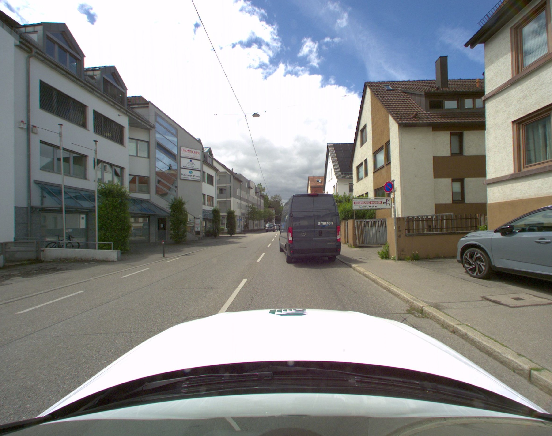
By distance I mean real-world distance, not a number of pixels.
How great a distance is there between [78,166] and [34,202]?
354 cm

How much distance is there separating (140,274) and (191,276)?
2104 millimetres

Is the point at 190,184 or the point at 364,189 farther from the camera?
the point at 190,184

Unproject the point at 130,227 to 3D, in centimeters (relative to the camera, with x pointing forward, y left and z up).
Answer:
(1323, 823, -52)

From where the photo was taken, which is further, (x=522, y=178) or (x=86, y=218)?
(x=86, y=218)

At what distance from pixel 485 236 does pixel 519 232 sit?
691 mm

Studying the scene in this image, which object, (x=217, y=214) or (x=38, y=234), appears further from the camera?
(x=217, y=214)

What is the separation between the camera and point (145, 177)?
21.4 metres

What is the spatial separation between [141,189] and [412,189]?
71.7 feet

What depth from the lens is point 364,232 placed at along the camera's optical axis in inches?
529

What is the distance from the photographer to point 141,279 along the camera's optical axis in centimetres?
713

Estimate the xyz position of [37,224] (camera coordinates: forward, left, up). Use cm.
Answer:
(1235, 1237, -36)

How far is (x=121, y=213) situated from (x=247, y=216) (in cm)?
4267

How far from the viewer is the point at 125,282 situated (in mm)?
6780

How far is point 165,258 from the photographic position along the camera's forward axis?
37.8 ft

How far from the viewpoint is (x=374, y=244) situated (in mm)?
13604

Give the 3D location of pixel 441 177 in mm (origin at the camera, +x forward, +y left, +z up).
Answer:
(13361, -9993, 2430)

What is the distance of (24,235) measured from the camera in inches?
464

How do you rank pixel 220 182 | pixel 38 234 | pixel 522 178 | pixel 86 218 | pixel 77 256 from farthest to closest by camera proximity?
pixel 220 182 → pixel 86 218 → pixel 38 234 → pixel 77 256 → pixel 522 178

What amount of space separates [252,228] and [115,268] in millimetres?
52398

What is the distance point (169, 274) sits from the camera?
767cm

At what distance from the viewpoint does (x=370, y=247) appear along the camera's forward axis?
12.6 m

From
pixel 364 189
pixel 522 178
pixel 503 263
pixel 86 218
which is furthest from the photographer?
pixel 364 189
